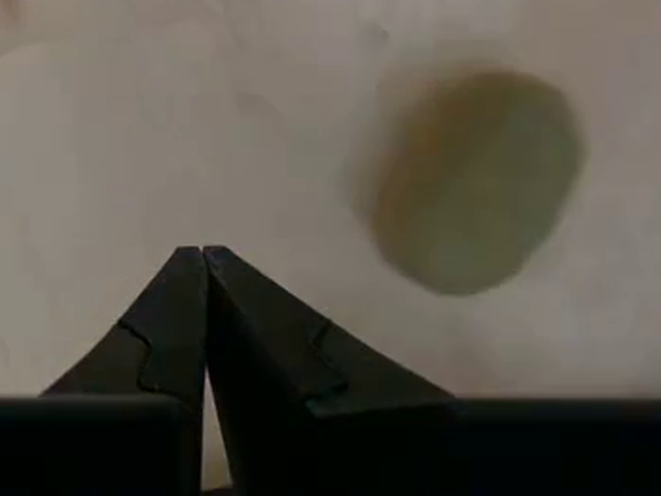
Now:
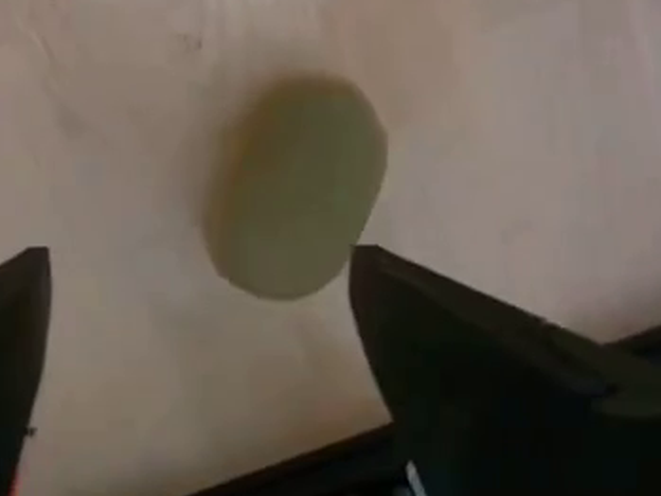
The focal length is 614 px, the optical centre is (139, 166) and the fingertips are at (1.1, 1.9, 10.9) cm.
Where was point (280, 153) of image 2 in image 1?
[464, 145]
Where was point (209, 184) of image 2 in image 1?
[379, 171]
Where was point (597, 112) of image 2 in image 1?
out of view
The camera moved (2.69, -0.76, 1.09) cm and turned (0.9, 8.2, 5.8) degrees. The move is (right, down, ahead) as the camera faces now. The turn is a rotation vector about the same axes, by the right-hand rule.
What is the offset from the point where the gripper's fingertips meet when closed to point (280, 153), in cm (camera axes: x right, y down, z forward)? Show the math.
In image 1: (464, 145)
Lens distortion: small
With the camera's turn undone = (464, 145) rotated by (-0.9, -8.2, -5.8) degrees = (356, 129)
Shift in x = 356 − 280 = 76 px
Pixels from centre = 356 − 139 = 217 px
Depth = (focal length × move right − pixels from centre × move ahead) / shift = (614 × 2.69 − 217 × 1.09) / 76 = (1651.66 − 236.53) / 76 = 1415.13 / 76 = 18.6 cm
Right of the camera = (x − centre x) × depth / focal length = (280 − 139) × 18.6 / 614 = 4.3 cm
Down from the camera = (y − centre y) × depth / focal length = (153 − 166) × 18.6 / 614 = -0.4 cm
Offset = (right, down, depth) − fingertips = (4.3, -0.4, 18.6) − (1.1, 1.9, 10.9) = (3.2, -2.3, 7.7) cm
Between the fingers? no
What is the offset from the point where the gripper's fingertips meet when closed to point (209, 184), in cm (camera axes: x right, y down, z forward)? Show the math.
In image 1: (379, 171)
Lens distortion: small
With the camera's turn undone = (379, 171) rotated by (-0.9, -8.2, -5.8) degrees = (282, 161)
Shift in x = 282 − 209 = 73 px
Pixels from centre = 282 − 139 = 143 px
Depth = (focal length × move right − pixels from centre × move ahead) / shift = (614 × 2.69 − 143 × 1.09) / 73 = (1651.66 − 155.87) / 73 = 1495.79 / 73 = 20.5 cm
Right of the camera = (x − centre x) × depth / focal length = (209 − 139) × 20.5 / 614 = 2.3 cm
Down from the camera = (y − centre y) × depth / focal length = (184 − 166) × 20.5 / 614 = 0.6 cm
Offset = (right, down, depth) − fingertips = (2.3, 0.6, 20.5) − (1.1, 1.9, 10.9) = (1.2, -1.3, 9.6) cm
Between the fingers? no
